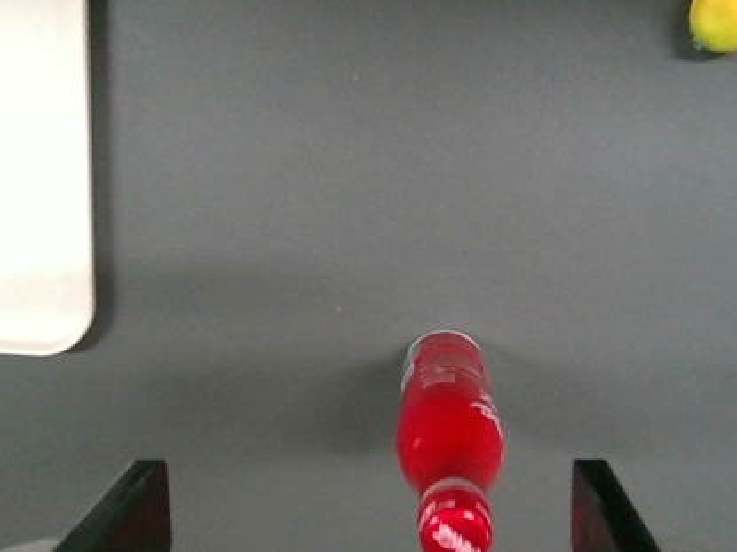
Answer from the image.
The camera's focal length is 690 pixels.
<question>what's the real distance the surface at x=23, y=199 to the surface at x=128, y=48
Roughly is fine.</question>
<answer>116 mm</answer>
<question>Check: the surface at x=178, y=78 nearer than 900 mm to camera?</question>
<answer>yes</answer>
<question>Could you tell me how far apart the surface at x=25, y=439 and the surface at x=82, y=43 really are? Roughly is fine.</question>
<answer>260 mm</answer>
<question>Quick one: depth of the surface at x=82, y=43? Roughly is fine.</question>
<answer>412 mm</answer>
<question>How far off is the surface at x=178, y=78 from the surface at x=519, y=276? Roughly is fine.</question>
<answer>241 mm</answer>
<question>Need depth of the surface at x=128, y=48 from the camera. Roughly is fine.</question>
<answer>411 mm</answer>
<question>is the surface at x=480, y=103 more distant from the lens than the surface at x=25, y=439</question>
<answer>no</answer>
